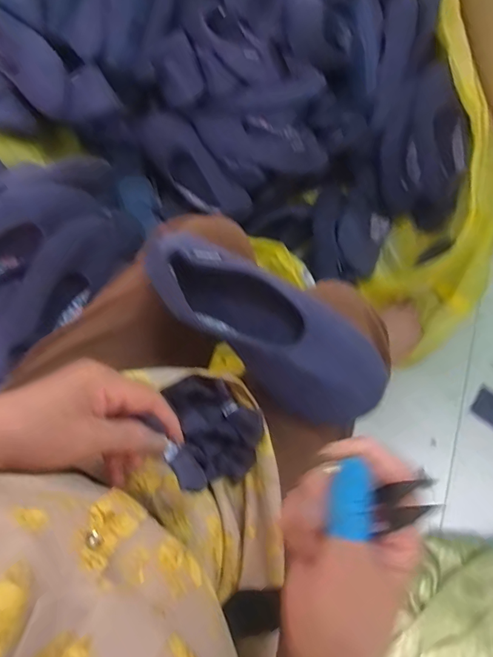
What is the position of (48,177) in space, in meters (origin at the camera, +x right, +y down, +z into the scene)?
(-0.267, -0.203, 0.600)

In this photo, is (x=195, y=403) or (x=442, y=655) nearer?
(x=195, y=403)

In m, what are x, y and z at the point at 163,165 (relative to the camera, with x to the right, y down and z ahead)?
(-0.159, -0.310, 0.857)

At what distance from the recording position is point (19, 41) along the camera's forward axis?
75.9 cm

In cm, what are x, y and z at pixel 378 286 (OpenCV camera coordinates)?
(26.4, -8.4, 90.3)

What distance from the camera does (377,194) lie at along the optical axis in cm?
97.0

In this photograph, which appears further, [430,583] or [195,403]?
[430,583]

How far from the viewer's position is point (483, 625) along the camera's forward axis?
0.765 m

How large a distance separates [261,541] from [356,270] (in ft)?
2.202

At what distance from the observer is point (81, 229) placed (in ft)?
2.064

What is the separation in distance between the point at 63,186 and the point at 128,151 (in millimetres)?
282

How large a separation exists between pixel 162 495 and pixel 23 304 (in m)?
0.402

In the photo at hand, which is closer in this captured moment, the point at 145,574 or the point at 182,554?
the point at 145,574

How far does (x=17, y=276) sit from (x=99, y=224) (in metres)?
0.134

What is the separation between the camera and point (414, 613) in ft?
2.479

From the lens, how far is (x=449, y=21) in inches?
33.18

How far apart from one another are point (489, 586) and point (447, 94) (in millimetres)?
907

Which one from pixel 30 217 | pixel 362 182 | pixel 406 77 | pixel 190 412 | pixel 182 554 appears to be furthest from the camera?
pixel 362 182

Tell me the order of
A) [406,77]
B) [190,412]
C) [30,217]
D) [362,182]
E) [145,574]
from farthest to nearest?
[362,182] → [406,77] → [30,217] → [190,412] → [145,574]

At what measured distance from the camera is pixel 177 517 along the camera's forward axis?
340 mm

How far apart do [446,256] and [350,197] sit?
239 millimetres

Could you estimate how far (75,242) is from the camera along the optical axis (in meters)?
0.627

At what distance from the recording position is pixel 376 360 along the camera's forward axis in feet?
1.322
